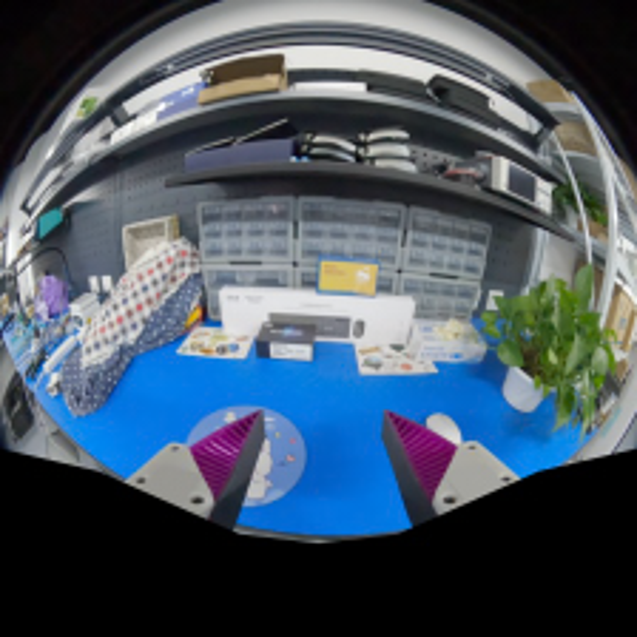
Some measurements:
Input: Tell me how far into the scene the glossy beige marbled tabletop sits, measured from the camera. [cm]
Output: The camera can't see the glossy beige marbled tabletop from here.
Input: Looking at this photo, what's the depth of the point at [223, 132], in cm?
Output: 61.2 centimeters
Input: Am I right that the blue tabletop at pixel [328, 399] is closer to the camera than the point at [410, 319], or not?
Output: yes
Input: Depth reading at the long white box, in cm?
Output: 65.4 centimeters
